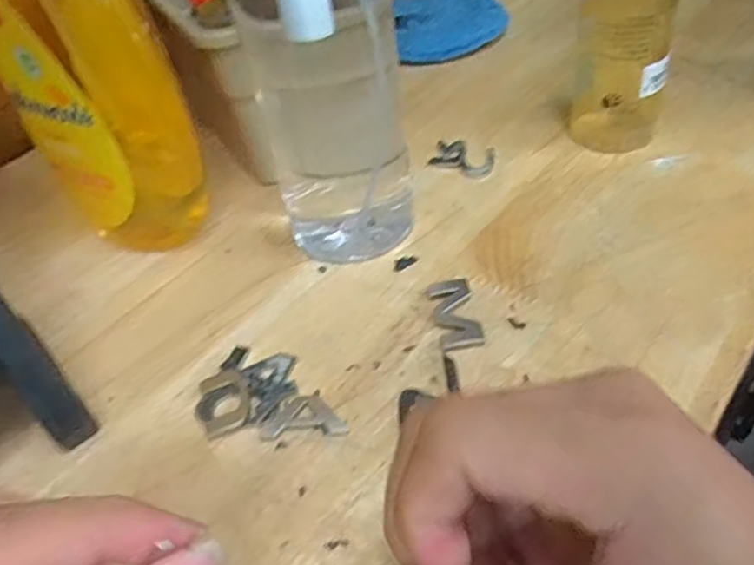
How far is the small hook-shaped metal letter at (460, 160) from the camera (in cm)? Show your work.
Endpoints: (430, 158), (491, 171)
Physical size: about 3.8 cm
Size in the image = sqrt((491 - 430)^2 + (171 - 158)^2) = 62 px
Focal length: about 660 px
Depth = focal length * physical size / size in the image = 660 * 3.8 / 62 = 40.5 cm
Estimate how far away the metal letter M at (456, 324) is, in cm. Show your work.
Endpoints: (444, 280), (465, 348)
Physical size: about 3.3 cm
Size in the image = sqrt((465 - 444)^2 + (348 - 280)^2) = 71 px
Depth = focal length * physical size / size in the image = 660 * 3.3 / 71 = 30.7 cm
